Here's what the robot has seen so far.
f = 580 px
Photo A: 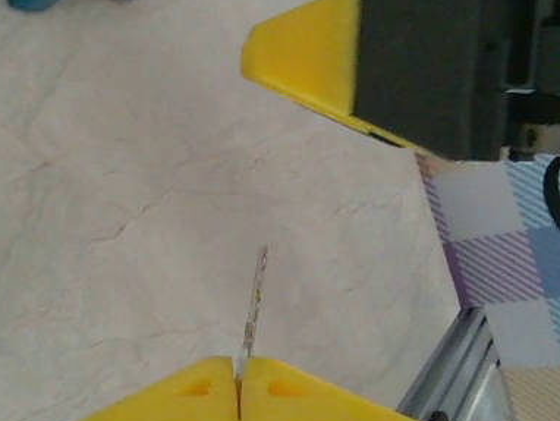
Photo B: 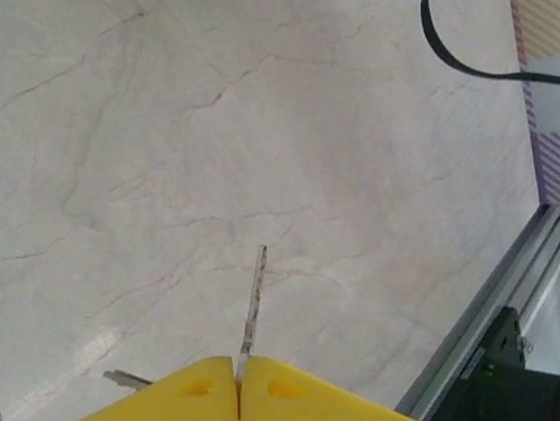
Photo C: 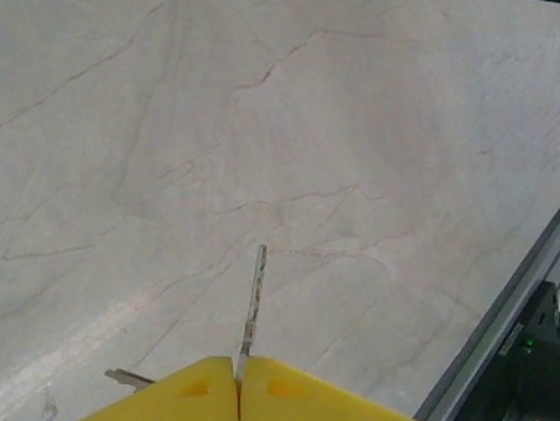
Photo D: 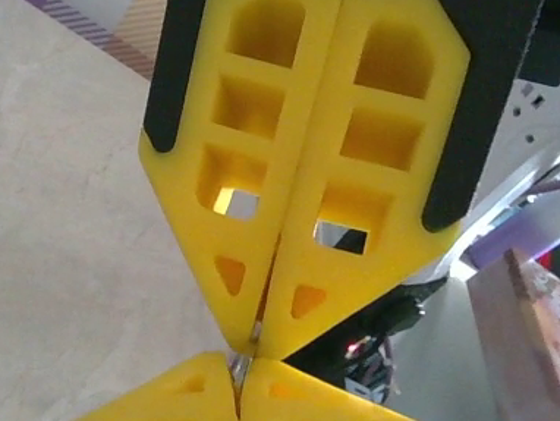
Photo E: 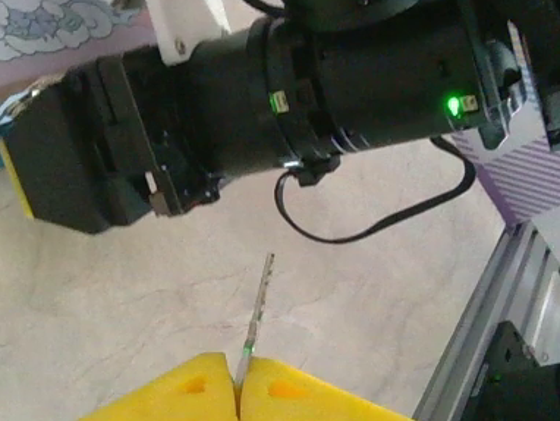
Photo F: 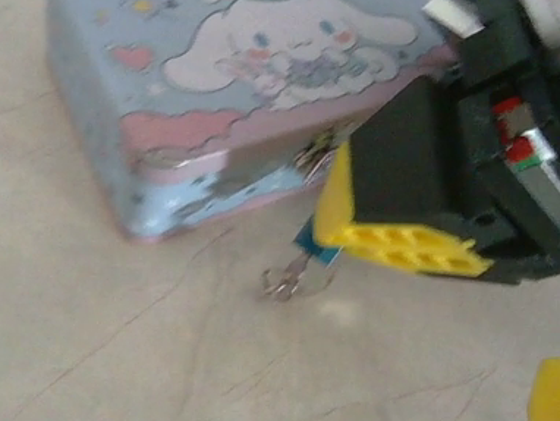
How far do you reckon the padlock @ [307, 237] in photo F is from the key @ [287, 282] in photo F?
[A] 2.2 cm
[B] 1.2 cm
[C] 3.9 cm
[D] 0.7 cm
[C] 3.9 cm
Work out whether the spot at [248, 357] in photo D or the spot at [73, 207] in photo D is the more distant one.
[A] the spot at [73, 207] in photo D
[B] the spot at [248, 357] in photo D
[A] the spot at [73, 207] in photo D
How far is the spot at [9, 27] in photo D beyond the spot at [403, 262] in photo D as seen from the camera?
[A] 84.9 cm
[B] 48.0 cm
[B] 48.0 cm
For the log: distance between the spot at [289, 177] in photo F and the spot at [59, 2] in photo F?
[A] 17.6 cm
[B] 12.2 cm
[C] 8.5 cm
[B] 12.2 cm
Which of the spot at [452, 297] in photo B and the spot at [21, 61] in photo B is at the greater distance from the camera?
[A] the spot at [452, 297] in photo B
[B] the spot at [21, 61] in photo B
[A] the spot at [452, 297] in photo B
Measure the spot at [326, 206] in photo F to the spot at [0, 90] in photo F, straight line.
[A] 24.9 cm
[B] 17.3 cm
[B] 17.3 cm
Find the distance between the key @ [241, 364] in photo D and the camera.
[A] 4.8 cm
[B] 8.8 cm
[B] 8.8 cm
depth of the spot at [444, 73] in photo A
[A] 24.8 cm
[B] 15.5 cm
[B] 15.5 cm
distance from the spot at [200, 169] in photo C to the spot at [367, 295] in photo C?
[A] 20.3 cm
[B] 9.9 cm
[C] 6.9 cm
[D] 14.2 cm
[D] 14.2 cm
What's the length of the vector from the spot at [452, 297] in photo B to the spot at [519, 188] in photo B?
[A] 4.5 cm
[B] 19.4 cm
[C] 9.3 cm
[B] 19.4 cm
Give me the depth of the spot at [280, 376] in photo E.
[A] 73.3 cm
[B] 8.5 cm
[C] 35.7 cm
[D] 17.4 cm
[B] 8.5 cm
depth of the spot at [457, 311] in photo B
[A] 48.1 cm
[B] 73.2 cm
[A] 48.1 cm
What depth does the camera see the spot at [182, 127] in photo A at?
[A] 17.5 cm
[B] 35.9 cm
[B] 35.9 cm
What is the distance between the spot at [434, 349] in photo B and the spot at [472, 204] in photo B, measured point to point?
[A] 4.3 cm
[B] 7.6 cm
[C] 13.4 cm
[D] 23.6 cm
[C] 13.4 cm
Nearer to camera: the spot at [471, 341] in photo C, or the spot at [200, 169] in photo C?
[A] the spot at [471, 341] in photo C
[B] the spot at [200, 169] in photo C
[B] the spot at [200, 169] in photo C
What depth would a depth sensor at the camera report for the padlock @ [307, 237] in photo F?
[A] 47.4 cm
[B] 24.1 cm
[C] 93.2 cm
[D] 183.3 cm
[B] 24.1 cm
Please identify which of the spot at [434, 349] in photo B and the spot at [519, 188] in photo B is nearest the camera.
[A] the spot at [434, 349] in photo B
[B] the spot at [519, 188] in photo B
[A] the spot at [434, 349] in photo B
